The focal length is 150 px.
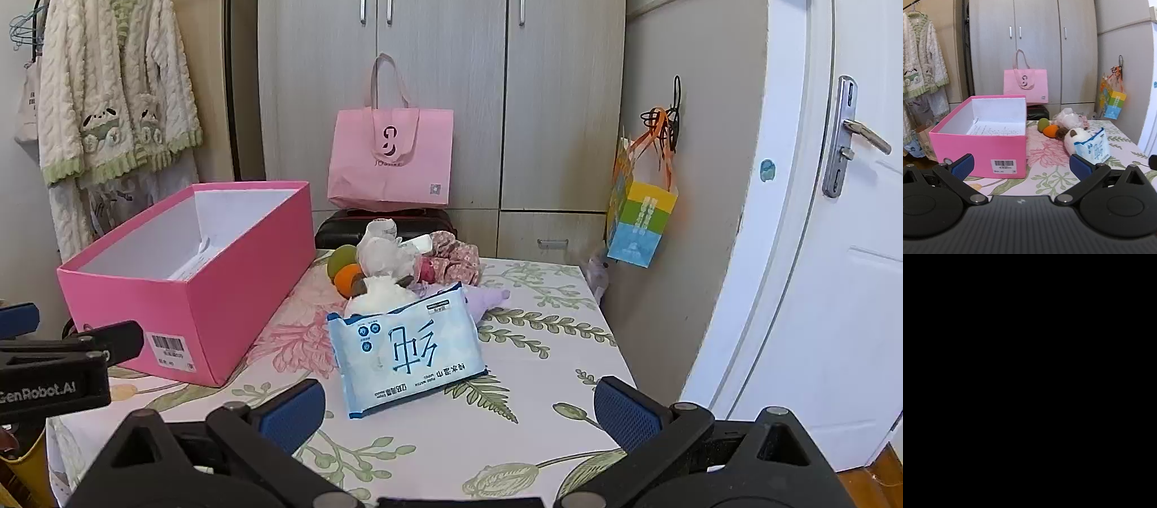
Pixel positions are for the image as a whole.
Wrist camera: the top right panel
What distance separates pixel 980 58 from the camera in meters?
1.002

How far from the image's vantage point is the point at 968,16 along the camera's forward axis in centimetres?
93.6

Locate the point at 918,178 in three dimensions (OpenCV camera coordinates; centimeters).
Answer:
(-6.5, 3.1, 6.5)

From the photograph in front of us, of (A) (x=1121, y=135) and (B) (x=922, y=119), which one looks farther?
(B) (x=922, y=119)

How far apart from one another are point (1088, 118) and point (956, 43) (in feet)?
4.472

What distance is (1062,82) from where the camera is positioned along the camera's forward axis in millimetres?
1166

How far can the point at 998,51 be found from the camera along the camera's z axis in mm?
1000

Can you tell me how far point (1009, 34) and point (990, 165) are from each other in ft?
3.336

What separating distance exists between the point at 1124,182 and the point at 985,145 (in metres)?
0.240

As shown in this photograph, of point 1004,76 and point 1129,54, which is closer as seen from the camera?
point 1129,54

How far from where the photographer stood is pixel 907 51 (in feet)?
2.046

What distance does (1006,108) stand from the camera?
1.736 feet

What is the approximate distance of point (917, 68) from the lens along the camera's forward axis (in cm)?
73.5

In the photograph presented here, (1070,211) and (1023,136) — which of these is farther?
(1023,136)

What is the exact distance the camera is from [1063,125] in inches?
16.32

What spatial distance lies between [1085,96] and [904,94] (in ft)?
4.682

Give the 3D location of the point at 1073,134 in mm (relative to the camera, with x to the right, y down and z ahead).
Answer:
(107, 19, 355)
